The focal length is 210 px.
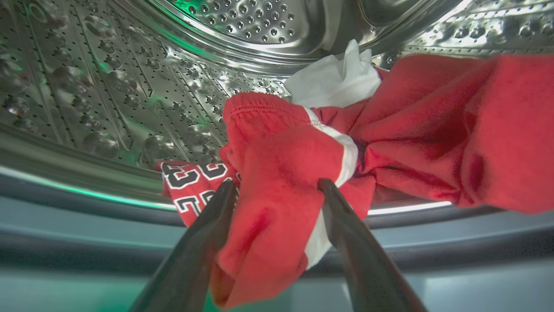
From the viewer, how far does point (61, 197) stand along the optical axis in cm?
9.9

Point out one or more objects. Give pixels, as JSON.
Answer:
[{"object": "clothes", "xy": [411, 130]}]
